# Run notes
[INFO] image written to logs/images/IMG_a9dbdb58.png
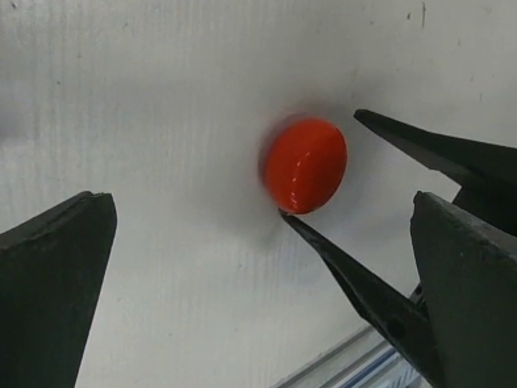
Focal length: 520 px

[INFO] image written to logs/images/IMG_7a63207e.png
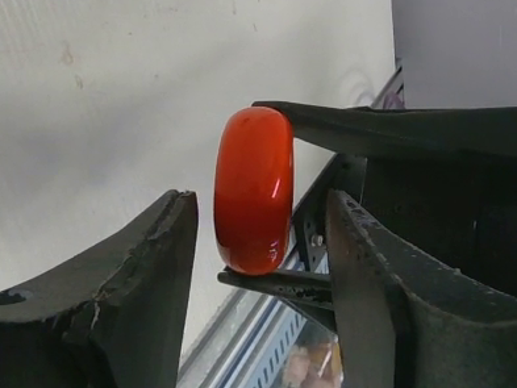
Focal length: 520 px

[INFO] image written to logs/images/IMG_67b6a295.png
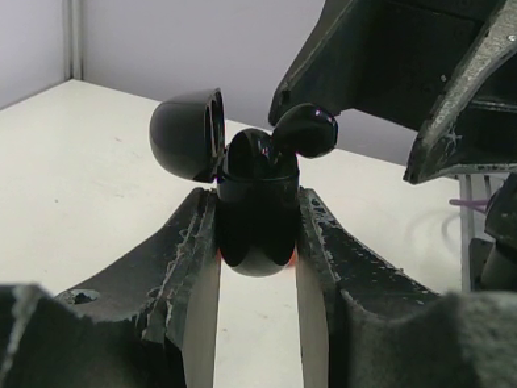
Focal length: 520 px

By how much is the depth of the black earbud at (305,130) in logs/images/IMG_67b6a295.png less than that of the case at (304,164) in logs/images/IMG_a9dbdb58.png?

10.8 cm

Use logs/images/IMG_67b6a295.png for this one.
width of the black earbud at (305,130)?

1.7 cm

